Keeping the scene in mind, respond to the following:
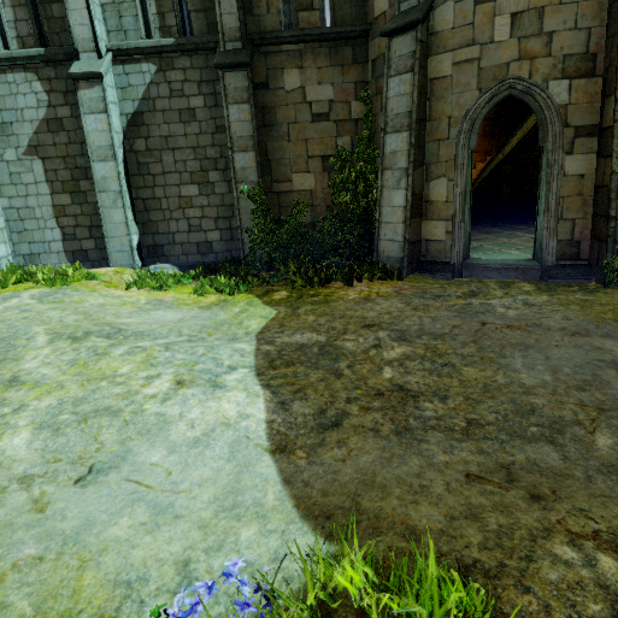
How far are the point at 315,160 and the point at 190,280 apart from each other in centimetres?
450

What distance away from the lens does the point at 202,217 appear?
10734 mm

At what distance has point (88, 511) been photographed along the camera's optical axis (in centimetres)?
284

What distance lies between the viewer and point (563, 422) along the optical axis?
137 inches

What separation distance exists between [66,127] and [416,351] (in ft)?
35.8

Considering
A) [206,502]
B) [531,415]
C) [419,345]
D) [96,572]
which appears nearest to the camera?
[96,572]

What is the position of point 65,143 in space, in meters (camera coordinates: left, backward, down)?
(6.48, -10.55, -4.45)

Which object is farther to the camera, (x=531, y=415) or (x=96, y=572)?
(x=531, y=415)

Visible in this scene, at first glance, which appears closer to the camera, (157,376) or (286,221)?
(157,376)

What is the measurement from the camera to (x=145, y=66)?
32.5ft

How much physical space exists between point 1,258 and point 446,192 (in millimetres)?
11861

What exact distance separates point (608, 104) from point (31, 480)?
9777 millimetres

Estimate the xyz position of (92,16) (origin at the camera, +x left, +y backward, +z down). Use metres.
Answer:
(5.22, -9.30, -7.10)

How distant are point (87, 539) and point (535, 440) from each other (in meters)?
3.44

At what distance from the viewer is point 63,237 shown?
11.2 metres

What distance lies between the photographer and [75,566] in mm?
2471

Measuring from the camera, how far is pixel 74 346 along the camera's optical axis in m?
5.35

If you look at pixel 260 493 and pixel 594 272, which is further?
pixel 594 272

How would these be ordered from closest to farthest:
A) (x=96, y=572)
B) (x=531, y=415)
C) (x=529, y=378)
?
(x=96, y=572) < (x=531, y=415) < (x=529, y=378)

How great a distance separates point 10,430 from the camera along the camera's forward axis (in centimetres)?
353

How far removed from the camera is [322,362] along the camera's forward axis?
495 centimetres

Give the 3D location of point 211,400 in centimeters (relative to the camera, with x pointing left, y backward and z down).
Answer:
(94, -389, 88)

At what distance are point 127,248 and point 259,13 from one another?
6.94 meters
